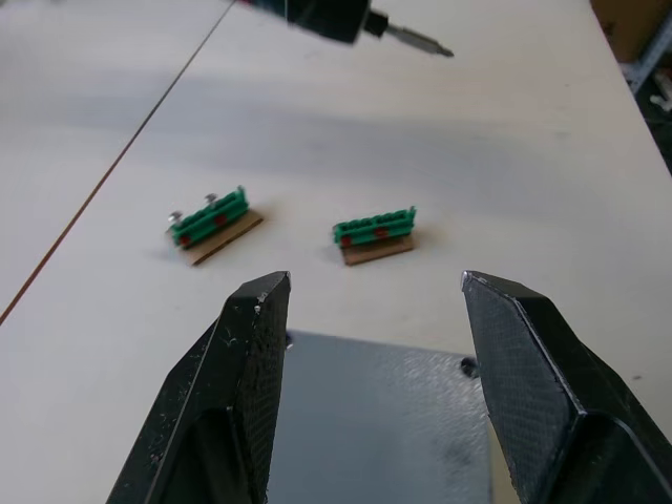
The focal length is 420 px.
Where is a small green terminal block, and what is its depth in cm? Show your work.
Location: (360, 231)
Opposite edges: (334, 237), (413, 220)
Apparent size = sqrt((413 - 334)**2 + (237 - 220)**2) = 81 px
Actual size ~ 4.7 cm
Depth = focal length * actual size / apparent size = 420 * 4.7 / 81 = 24.4 cm
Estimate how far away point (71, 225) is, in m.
0.248
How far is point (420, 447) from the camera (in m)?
0.123
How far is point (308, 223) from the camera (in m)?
0.256
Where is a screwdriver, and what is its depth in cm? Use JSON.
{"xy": [337, 20], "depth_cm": 22.1}
